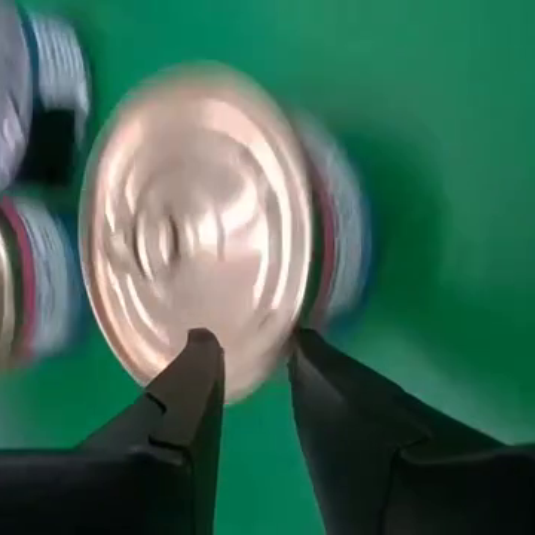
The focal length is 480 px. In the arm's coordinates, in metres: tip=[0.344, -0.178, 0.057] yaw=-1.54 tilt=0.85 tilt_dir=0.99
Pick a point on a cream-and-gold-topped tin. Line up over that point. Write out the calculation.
Cream-and-gold-topped tin: pixel (198, 223)
Going straight down, the gripper lands at: (260, 355)
Gap right in the image ≈ -0.016 m
Gap up in the image ≈ 0.033 m
Image right, in the arm's axes = (cos(yaw), sin(yaw)) = (cos(-1.54), sin(-1.54)) = (0.031, -1.000)
Image up, in the arm's axes = (-sin(yaw), cos(yaw)) = (1.000, 0.031)
Move = gap right × image right + gap up × image up = -0.016 × (0.031, -1.000) + 0.033 × (1.000, 0.031) = (0.033, 0.017) m
Goal = tip + move = (0.344, -0.178) + (0.033, 0.017) = (0.377, -0.161) m
Length of the move = √(0.033² + 0.017²) = 0.037 m
Lined up already (within 0.02 m)? 0.037 ≥ 0.02, so no
